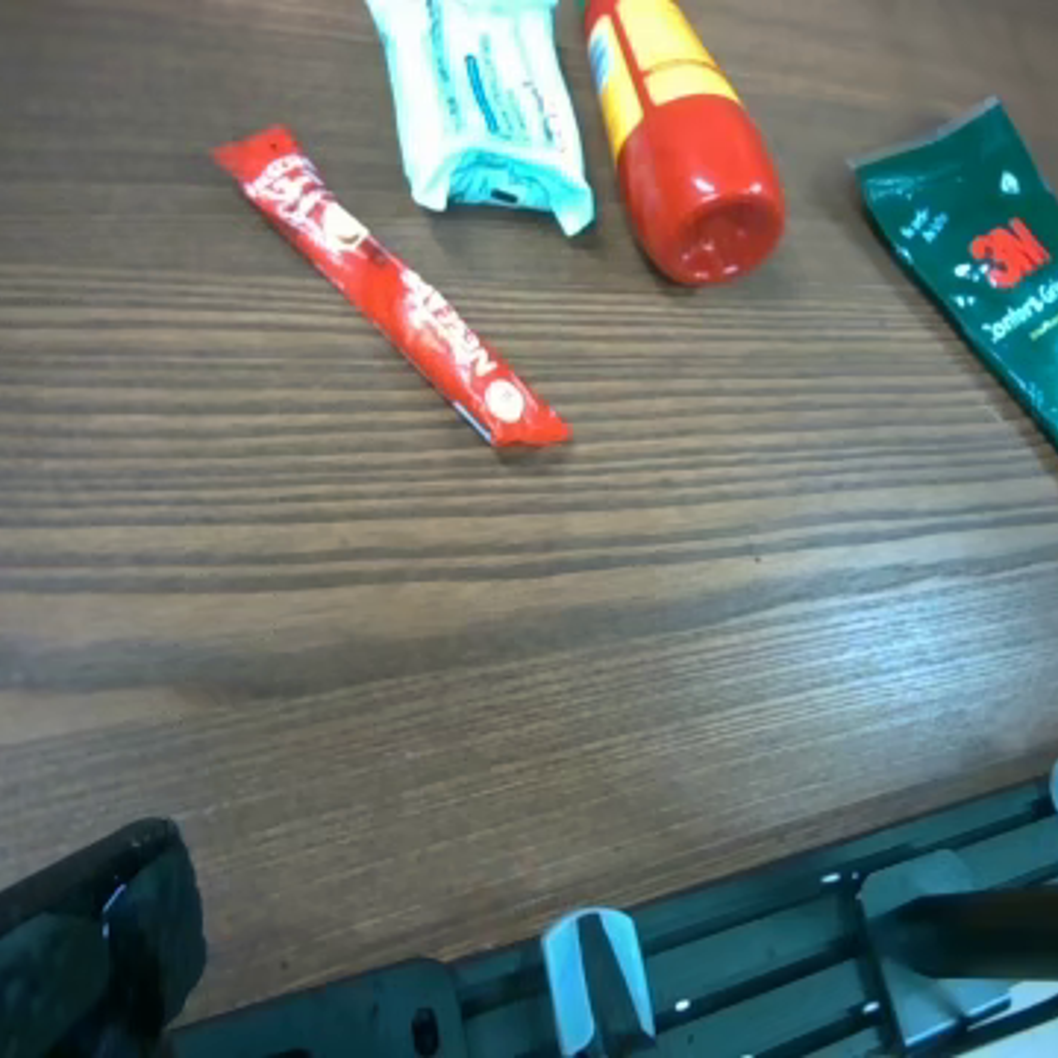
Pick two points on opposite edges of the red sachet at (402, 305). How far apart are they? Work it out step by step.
Physical size ≈ 14.8 cm
Edges: (244, 140), (534, 444)
Size in the image = √((534 - 244)² + (444 - 140)²) = 420 px
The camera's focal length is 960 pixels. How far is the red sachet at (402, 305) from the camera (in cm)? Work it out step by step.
Depth = focal length · physical size / size in the image = 960 · 14.8 / 420 = 33.8 cm
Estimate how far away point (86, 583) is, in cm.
27.1
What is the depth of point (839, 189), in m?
0.470
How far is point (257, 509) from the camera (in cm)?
29.8
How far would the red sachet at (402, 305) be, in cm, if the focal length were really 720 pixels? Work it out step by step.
Depth = focal length · physical size / size in the image = 720 · 14.8 / 420 = 25.4 cm
